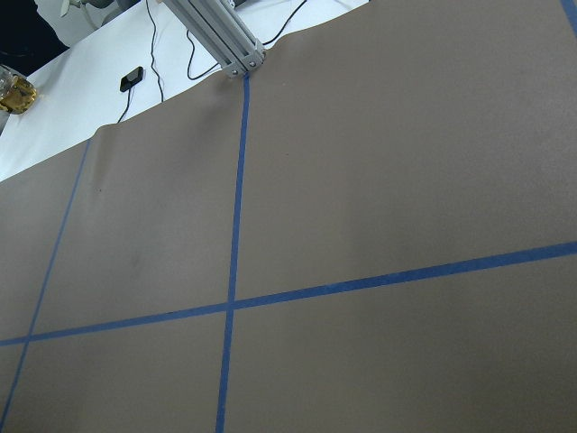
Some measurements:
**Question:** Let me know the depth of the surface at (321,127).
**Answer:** 516 mm

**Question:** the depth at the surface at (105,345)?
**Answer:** 553 mm

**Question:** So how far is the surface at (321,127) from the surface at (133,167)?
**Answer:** 358 mm

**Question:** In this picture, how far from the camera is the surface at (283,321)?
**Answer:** 427 mm

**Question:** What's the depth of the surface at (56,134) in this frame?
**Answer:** 1205 mm

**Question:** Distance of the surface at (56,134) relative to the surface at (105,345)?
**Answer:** 881 mm

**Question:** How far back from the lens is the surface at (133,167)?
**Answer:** 705 mm

